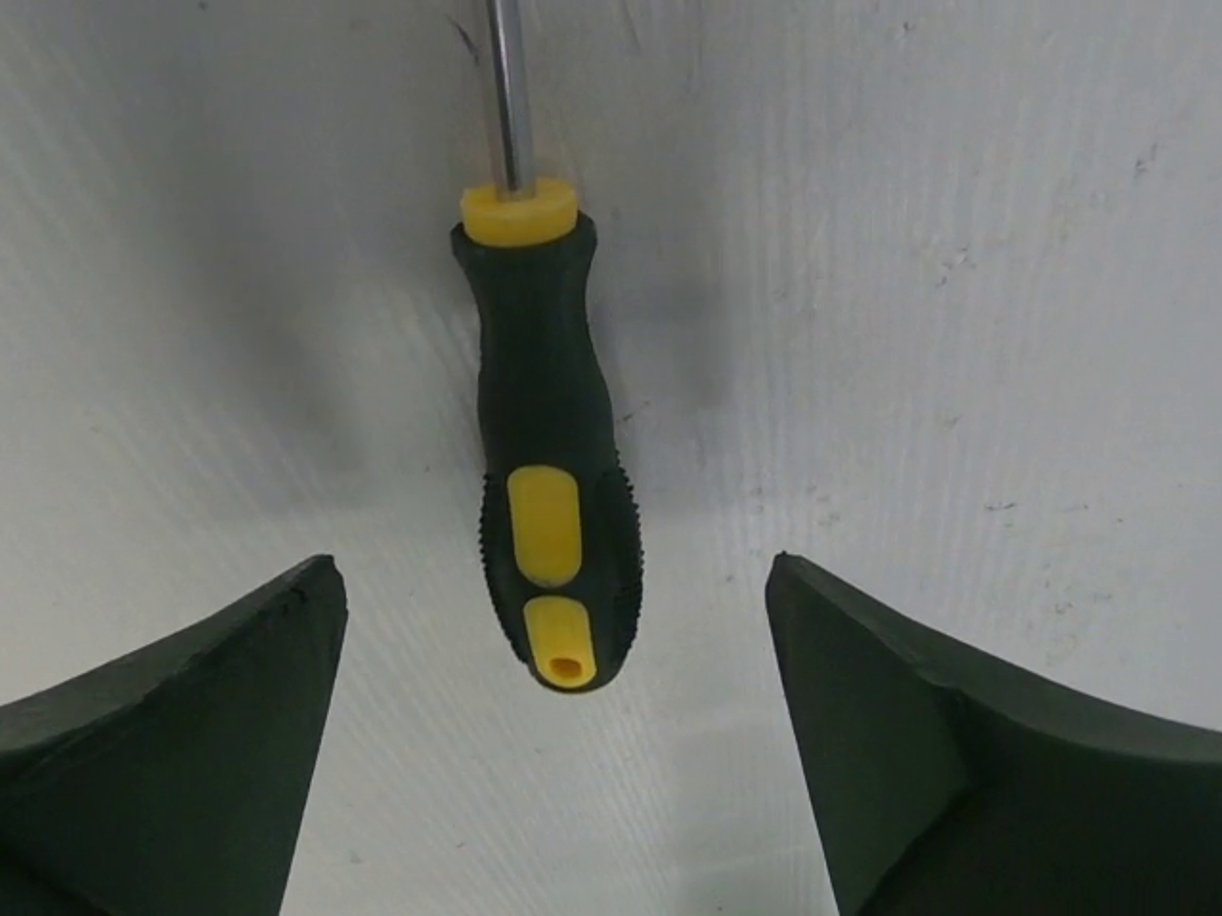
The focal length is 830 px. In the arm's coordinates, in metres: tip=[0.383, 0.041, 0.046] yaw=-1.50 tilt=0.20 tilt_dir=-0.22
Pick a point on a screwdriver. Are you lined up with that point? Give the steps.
Screwdriver: pixel (561, 542)
Going straight down, the gripper lands at: (558, 563)
Offset right in the picture ~ 0.001 m
Offset up in the picture ~ 0.008 m
Picture right, in the arm's axes = (cos(yaw), sin(yaw)) = (cos(-1.50), sin(-1.50)) = (0.071, -0.997)
Picture up, in the arm's axes = (-sin(yaw), cos(yaw)) = (0.997, 0.071)
Move = offset right * picture right + offset up * picture up = 0.001 * (0.071, -0.997) + 0.008 * (0.997, 0.071) = (0.008, 0.000) m
New position = tip + move = (0.383, 0.041) + (0.008, 0.000) = (0.391, 0.041) m
Length of the move = sqrt(0.008**2 + 0.000**2) = 0.008 m
Lined up (within 0.02 m)? 0.008 < 0.02, so yes
